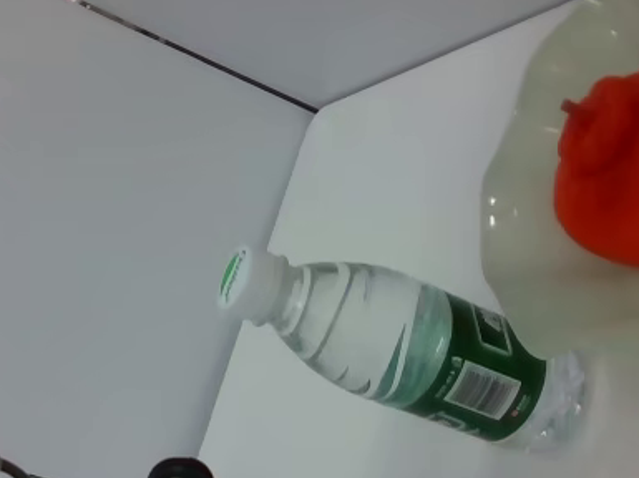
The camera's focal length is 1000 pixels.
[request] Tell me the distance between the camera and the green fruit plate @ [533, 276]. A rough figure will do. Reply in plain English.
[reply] From the lens, the green fruit plate @ [533, 276] is about 48 centimeters away.
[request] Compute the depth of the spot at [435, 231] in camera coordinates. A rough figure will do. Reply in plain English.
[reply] The spot at [435, 231] has a depth from the camera of 67 centimeters.
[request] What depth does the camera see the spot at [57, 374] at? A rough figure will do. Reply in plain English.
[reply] Looking through the camera, the spot at [57, 374] is about 87 centimeters away.
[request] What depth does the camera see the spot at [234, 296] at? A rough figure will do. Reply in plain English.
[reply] The camera sees the spot at [234, 296] at a depth of 43 centimeters.
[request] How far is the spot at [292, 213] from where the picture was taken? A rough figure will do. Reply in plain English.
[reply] The spot at [292, 213] sits 92 centimeters from the camera.
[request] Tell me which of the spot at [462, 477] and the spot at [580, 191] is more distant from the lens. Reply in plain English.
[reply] Between the spot at [462, 477] and the spot at [580, 191], the object deeper in the scene is the spot at [462, 477].
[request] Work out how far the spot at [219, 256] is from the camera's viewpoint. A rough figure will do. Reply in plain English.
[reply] The z-distance from the camera to the spot at [219, 256] is 93 centimeters.
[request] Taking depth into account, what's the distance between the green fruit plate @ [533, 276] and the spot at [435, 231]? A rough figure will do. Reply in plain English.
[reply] The green fruit plate @ [533, 276] and the spot at [435, 231] are 19 centimeters apart.
